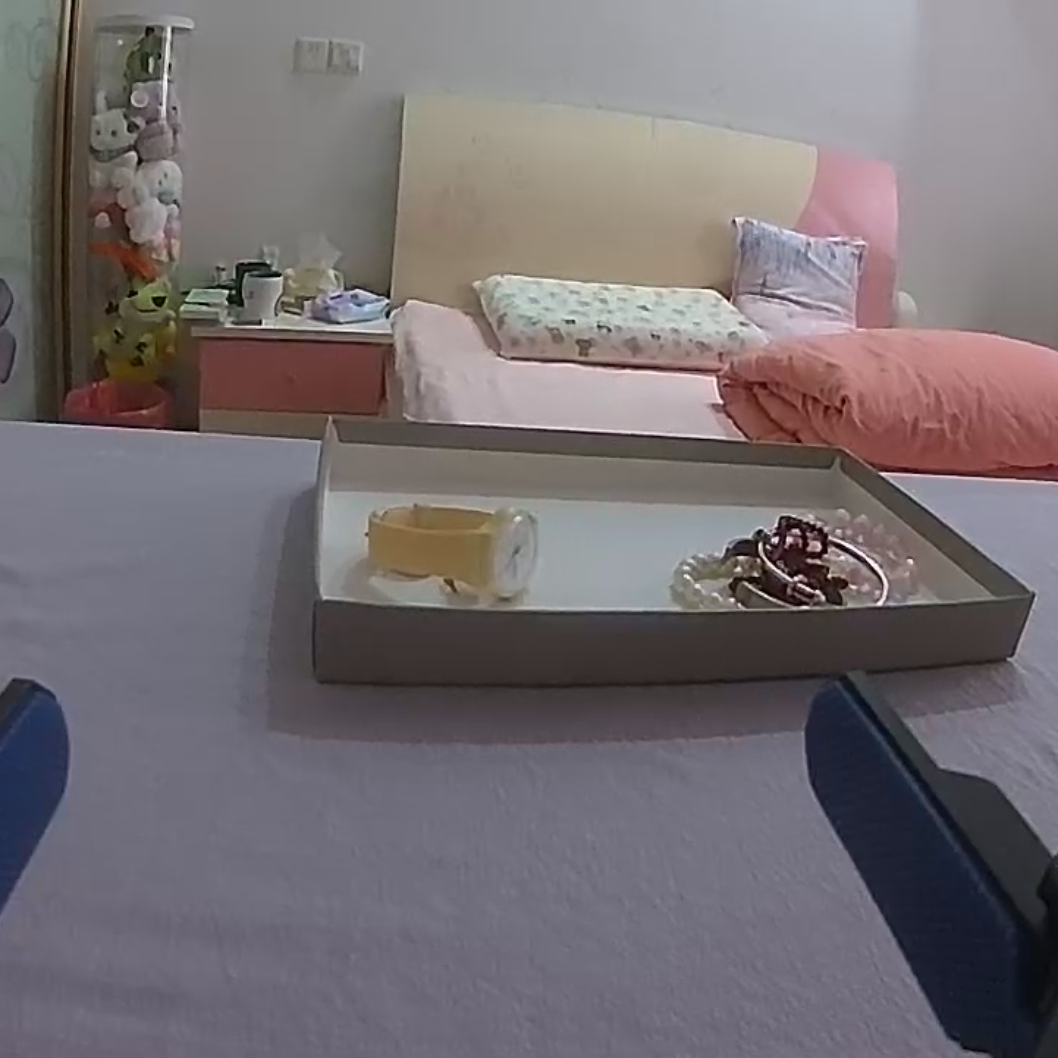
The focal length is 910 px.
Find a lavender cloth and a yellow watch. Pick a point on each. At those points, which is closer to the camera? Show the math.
Lavender cloth: at (512, 1035), depth ≈ 18.5 cm
Yellow watch: at (487, 551), depth ≈ 37.1 cm
Comparison: 18.5 < 37.1
Answer: lavender cloth
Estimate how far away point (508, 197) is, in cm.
227.3
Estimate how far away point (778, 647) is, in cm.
33.5
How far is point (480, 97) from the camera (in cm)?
222.6
